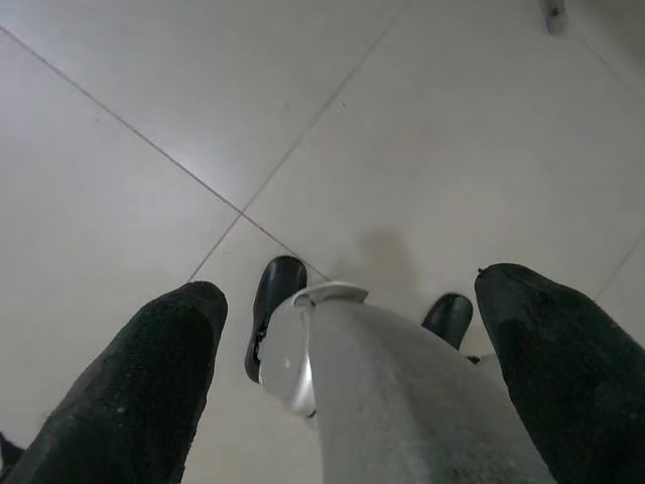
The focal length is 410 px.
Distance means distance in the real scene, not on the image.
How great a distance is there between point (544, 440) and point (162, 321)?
0.073 meters

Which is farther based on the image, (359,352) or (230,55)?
(230,55)

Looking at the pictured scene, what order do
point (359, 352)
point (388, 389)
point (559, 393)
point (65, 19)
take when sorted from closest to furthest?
1. point (559, 393)
2. point (388, 389)
3. point (359, 352)
4. point (65, 19)

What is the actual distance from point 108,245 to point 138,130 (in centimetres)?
16.5

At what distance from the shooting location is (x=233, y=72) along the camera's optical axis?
57.3cm

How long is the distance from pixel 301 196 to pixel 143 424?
54.7 centimetres

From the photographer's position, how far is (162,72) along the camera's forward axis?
56.2 cm

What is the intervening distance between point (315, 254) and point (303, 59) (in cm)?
28.0

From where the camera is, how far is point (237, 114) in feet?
1.900

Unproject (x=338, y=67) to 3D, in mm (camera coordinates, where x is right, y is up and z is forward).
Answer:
(18, 251, 593)

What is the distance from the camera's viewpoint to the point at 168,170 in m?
0.572

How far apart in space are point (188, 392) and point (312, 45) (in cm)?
59.6

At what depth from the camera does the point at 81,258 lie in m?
0.569

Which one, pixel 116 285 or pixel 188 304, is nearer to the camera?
pixel 188 304

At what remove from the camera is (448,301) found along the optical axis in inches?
24.09

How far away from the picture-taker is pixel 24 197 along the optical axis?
554 millimetres

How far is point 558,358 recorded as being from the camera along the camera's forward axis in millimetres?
70

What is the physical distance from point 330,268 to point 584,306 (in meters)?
0.544

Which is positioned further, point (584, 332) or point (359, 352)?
point (359, 352)

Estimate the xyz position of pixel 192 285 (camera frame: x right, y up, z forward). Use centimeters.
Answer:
(-3.0, -1.0, 9.4)

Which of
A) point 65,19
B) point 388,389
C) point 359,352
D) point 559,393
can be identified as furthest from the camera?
point 65,19

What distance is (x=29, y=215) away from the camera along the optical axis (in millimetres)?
556

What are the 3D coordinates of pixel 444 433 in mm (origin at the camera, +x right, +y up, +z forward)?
(28, -45, 96)
